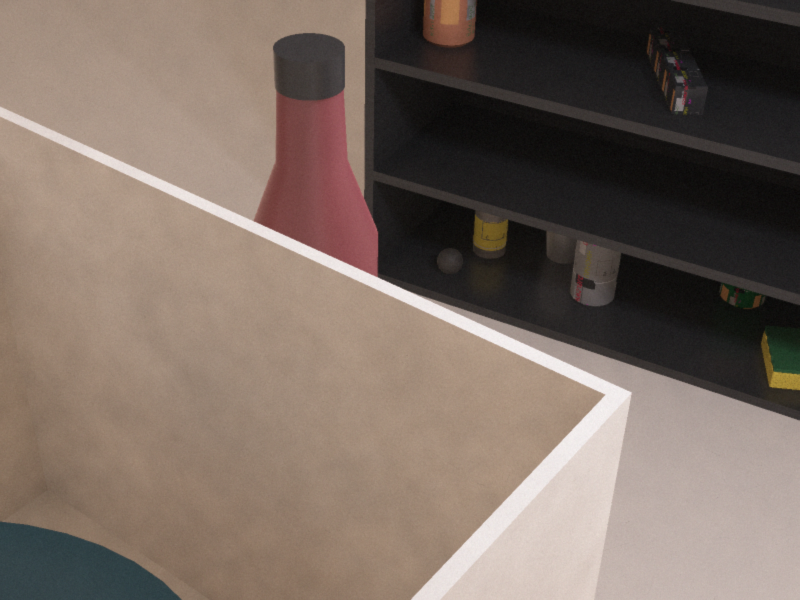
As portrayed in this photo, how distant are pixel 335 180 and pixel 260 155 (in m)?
1.647

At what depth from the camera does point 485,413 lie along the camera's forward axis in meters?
0.362

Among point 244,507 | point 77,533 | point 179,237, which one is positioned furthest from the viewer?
point 77,533

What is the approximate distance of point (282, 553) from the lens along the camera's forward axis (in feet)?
1.567

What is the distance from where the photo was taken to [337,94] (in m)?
0.490

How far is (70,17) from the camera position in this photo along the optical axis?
2.622 m

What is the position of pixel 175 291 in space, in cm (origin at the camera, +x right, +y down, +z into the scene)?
(-8.4, -0.3, 43.6)

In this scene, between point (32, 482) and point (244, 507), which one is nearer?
point (244, 507)

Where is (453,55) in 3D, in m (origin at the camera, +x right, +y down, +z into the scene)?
(0.074, -0.337, 1.610)

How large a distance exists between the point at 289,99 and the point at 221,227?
0.350ft

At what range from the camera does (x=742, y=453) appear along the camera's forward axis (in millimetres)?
1515

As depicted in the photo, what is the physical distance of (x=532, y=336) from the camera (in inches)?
67.19

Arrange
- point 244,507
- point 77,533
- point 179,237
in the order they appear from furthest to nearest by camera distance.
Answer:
point 77,533 > point 244,507 > point 179,237

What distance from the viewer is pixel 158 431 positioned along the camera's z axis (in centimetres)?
49.4

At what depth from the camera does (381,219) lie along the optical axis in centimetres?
177.9

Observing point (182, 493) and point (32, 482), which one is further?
point (32, 482)

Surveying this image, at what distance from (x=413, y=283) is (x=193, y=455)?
130.5 cm

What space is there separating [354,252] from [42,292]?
136 mm

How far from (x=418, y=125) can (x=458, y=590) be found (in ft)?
5.116

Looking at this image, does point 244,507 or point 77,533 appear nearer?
point 244,507

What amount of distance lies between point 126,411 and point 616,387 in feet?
0.820

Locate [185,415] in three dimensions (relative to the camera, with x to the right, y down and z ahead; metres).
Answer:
(-0.087, 0.047, 0.474)

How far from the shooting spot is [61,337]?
50.8 cm
